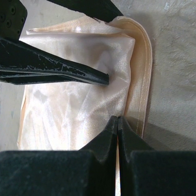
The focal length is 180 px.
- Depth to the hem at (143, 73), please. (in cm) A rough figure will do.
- 13 centimetres
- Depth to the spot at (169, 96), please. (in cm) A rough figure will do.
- 12 centimetres
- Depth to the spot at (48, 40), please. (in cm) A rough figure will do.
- 23 centimetres
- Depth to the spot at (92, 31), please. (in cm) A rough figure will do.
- 18 centimetres
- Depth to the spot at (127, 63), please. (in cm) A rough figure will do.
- 14 centimetres
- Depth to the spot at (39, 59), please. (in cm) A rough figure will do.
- 11 centimetres
